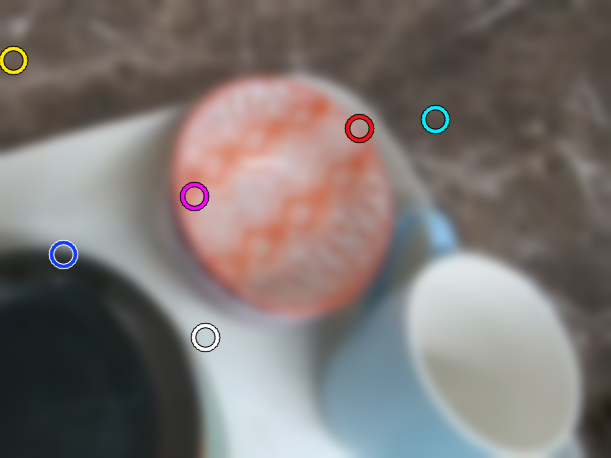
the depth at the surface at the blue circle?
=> Roughly 28.6 centimeters
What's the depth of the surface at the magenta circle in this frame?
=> Roughly 33.2 centimeters
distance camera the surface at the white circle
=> Roughly 35.4 centimeters
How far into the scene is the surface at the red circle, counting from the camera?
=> Roughly 34.6 centimeters
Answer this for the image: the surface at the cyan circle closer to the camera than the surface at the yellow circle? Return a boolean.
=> False
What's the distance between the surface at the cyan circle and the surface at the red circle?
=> Roughly 17.4 centimeters
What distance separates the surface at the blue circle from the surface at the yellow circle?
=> Roughly 16.3 centimeters
